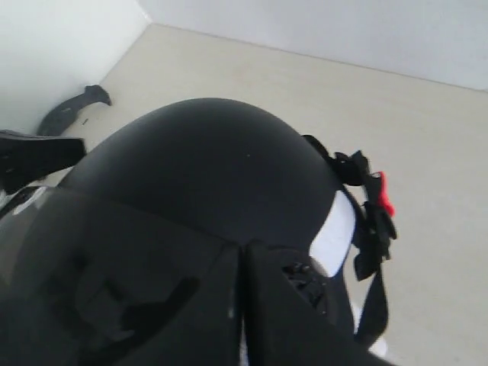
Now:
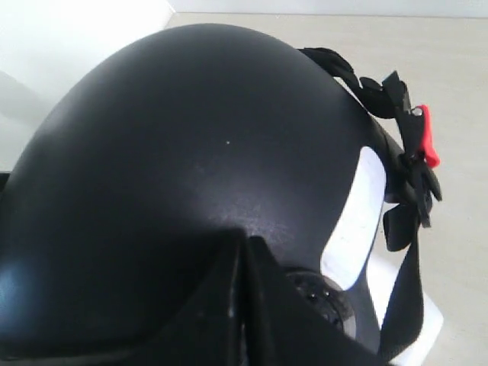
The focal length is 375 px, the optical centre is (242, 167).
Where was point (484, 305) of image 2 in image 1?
[411, 352]
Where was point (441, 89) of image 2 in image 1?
[387, 160]
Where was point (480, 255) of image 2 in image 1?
[410, 308]
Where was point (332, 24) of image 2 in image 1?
[300, 86]
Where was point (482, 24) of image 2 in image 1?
[423, 109]
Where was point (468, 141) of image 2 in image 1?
[406, 208]
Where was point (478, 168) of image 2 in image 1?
[412, 232]
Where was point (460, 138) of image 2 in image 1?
[399, 204]
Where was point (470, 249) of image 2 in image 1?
[402, 302]
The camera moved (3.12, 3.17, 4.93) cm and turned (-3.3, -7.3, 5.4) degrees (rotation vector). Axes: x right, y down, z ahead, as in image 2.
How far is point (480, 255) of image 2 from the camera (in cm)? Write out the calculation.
Same point in image 1: (410, 308)
Lens distortion: small
Without the rotation = (410, 308) rotated by (3.3, 7.3, -5.4) degrees = (480, 273)
Shift in y = 273 - 255 = 18 px
Pixels from centre = 273 - 167 = 106 px
Depth = (focal length · move down - pixels from centre · move ahead) / shift = (375 · 3.17 - 106 · 4.93) / 18 = (1188.75 - 522.58) / 18 = 666.17 / 18 = 37.0 cm
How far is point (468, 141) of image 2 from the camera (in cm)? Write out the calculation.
Same point in image 1: (406, 208)
Lens distortion: small
Without the rotation = (406, 208) rotated by (3.3, 7.3, -5.4) degrees = (468, 169)
Shift in y = 169 - 141 = 28 px
Pixels from centre = 169 - 167 = 2 px
Depth = (focal length · move down - pixels from centre · move ahead) / shift = (375 · 3.17 - 2 · 4.93) / 28 = (1188.75 - 9.86) / 28 = 1178.89 / 28 = 42.1 cm
